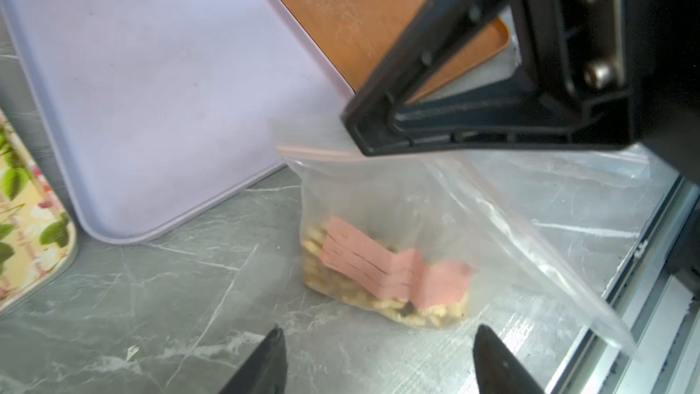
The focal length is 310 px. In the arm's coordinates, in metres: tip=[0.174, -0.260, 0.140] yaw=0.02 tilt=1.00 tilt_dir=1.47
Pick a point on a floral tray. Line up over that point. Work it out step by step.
Floral tray: at (24, 233)
Going straight down, the gripper lands at: (349, 351)
Gap right in the picture ≈ -0.221 m
Gap up in the picture ≈ 0.065 m
Picture right, in the arm's axes = (cos(yaw), sin(yaw)) = (cos(0.02), sin(0.02)) = (1.000, 0.020)
Picture up, in the arm's axes = (-sin(yaw), cos(yaw)) = (-0.020, 1.000)
Move = gap right · picture right + gap up · picture up = -0.221 · (1.000, 0.020) + 0.065 · (-0.020, 1.000) = (-0.222, 0.061) m
New position = tip + move = (0.174, -0.260) + (-0.222, 0.061) = (-0.048, -0.199) m
Length of the move = √((-0.222)² + 0.061²) = 0.230 m
Lined up already (within 0.02 m)? 0.230 ≥ 0.02, so no
